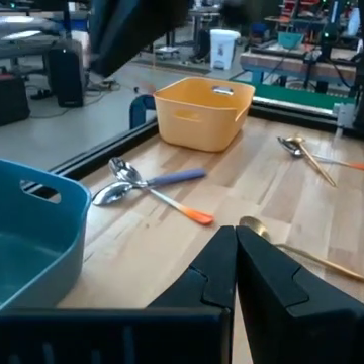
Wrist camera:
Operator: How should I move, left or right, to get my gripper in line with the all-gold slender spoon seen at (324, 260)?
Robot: right
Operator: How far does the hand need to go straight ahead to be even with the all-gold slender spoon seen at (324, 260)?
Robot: 188 mm
